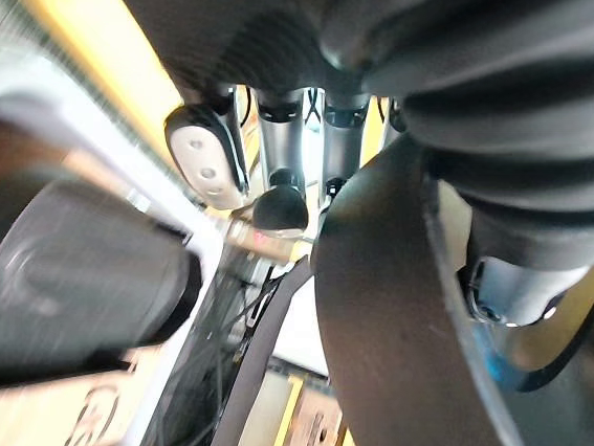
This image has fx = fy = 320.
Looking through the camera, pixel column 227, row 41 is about 68 millimetres away.
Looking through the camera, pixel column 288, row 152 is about 132 millimetres away.
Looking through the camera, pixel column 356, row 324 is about 74 millimetres away.
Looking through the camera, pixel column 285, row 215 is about 137 millimetres away.
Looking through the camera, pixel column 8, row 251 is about 200 millimetres away.
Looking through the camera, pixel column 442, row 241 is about 65 millimetres away.
